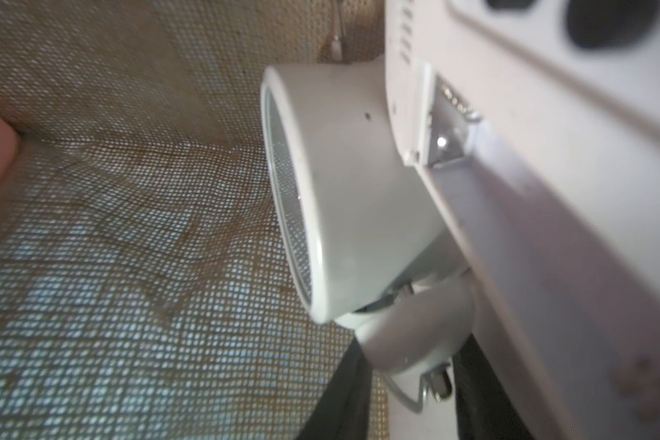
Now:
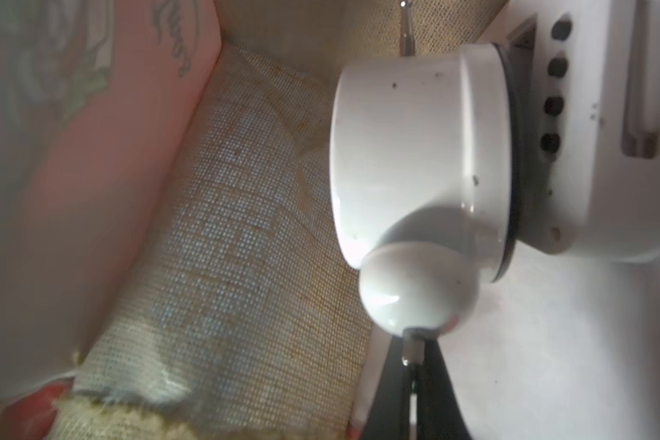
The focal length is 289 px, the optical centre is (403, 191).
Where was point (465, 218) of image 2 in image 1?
moved
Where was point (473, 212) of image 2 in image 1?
moved
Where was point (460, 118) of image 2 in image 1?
moved
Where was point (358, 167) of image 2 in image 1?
moved
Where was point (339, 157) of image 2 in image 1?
moved
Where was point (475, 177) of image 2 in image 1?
moved
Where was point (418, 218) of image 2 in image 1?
moved
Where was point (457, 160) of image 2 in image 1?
moved
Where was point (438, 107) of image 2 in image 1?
moved
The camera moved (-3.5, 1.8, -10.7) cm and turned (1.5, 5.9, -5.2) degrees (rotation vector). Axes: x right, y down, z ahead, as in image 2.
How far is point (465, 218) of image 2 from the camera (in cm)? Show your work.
Match in image 1: it moved, so can't triangulate
Estimated depth ≈ 8.0 cm
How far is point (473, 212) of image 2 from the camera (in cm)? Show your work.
Match in image 1: it moved, so can't triangulate
Estimated depth ≈ 7.9 cm
